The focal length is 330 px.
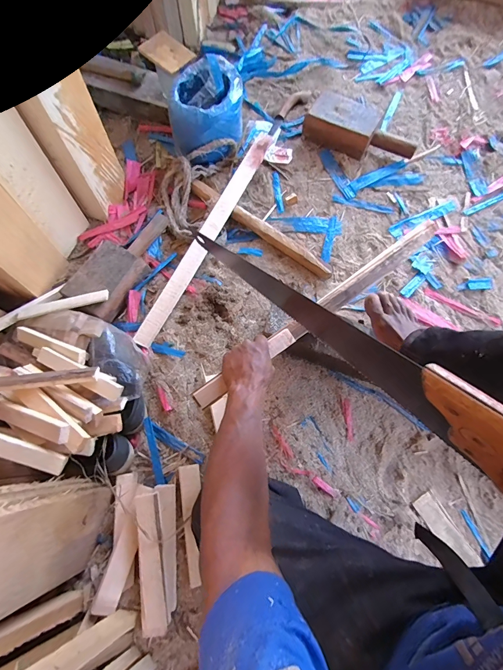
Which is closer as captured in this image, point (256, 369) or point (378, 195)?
point (256, 369)

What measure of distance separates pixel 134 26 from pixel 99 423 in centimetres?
124.9

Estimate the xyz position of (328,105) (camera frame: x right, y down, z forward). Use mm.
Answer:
(201, -597, 853)

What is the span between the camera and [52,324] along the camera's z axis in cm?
68.3

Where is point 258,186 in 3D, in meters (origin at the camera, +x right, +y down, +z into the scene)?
(0.019, -0.394, 0.870)

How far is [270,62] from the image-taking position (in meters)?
1.00

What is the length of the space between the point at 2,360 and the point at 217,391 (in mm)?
486

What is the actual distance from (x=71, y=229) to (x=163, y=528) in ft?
2.32

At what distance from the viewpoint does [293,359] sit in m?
0.71

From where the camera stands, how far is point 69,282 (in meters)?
0.74

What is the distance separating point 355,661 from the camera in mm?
378

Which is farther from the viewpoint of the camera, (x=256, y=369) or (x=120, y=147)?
(x=120, y=147)

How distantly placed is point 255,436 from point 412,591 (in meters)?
0.25

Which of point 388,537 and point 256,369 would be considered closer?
point 256,369

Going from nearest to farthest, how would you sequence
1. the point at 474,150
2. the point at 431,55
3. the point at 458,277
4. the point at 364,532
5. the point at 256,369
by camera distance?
the point at 256,369 → the point at 364,532 → the point at 458,277 → the point at 474,150 → the point at 431,55

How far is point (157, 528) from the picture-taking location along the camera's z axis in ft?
1.83

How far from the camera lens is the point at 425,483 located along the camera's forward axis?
67.1 cm

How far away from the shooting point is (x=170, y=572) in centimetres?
56.0

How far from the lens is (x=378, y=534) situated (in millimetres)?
642

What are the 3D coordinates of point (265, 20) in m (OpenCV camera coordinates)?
(0.044, -1.016, 1.056)

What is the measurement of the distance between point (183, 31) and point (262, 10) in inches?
10.61

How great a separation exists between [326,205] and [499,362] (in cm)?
59.8

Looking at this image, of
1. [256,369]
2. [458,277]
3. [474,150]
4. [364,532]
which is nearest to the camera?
[256,369]
